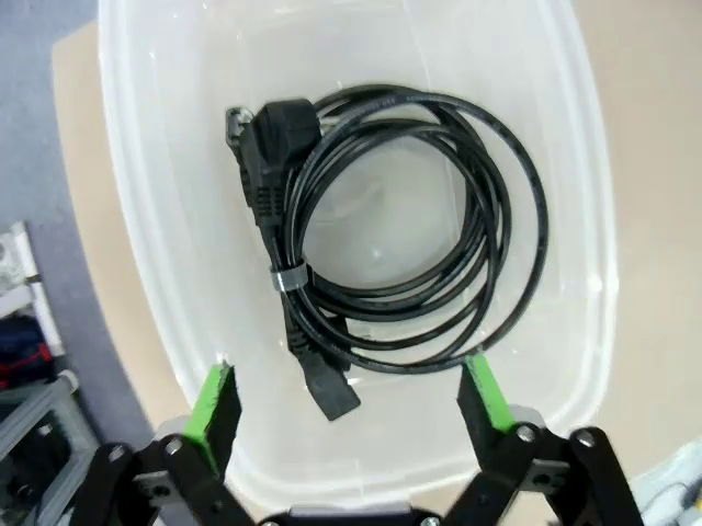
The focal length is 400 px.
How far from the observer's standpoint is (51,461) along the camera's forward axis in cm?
98.1

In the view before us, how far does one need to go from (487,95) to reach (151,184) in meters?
0.201

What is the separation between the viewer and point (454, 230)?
0.894 feet

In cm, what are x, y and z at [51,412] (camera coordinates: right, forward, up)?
(-102.7, 102.3, -49.1)

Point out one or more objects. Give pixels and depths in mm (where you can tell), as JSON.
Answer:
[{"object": "box", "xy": [133, 219], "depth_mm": 143}, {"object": "thick black cable", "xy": [505, 219]}]

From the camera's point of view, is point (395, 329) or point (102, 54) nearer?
point (102, 54)

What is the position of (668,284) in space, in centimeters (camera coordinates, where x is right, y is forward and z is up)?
(31.9, 30.6, -1.5)

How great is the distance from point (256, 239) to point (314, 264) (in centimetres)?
4.3

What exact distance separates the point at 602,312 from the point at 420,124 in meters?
0.142

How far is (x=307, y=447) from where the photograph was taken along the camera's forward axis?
230mm

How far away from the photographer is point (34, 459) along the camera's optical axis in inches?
36.15

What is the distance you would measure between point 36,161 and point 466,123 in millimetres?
1441

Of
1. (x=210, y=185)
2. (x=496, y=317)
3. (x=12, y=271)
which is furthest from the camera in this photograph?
(x=12, y=271)

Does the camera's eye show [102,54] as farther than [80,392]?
No

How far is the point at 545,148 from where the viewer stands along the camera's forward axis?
0.611ft

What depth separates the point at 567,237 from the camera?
0.622 feet

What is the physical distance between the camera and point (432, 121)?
0.228 m

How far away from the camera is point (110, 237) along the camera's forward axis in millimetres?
260
